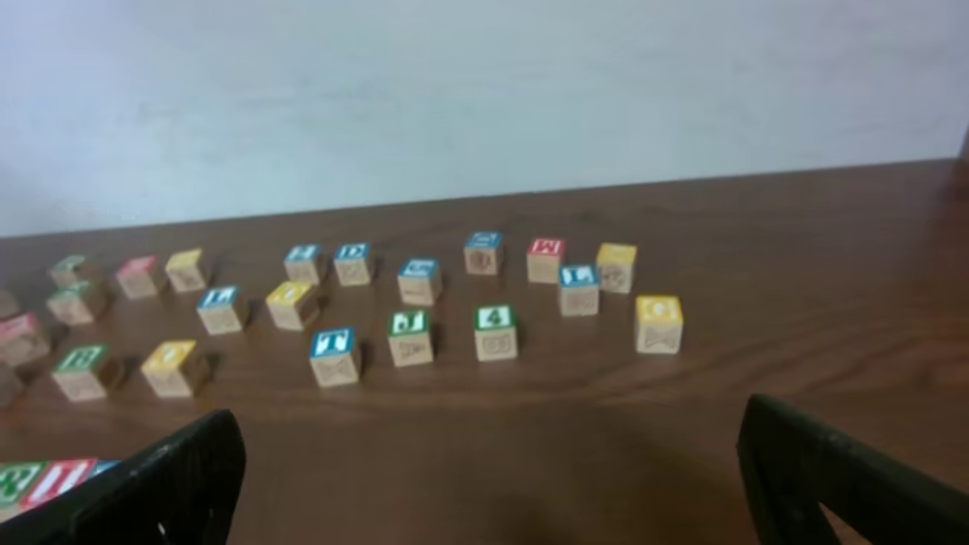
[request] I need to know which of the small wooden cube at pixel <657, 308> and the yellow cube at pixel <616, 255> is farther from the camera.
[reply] Of the small wooden cube at pixel <657, 308> and the yellow cube at pixel <616, 255>, the one farther from the camera is the yellow cube.
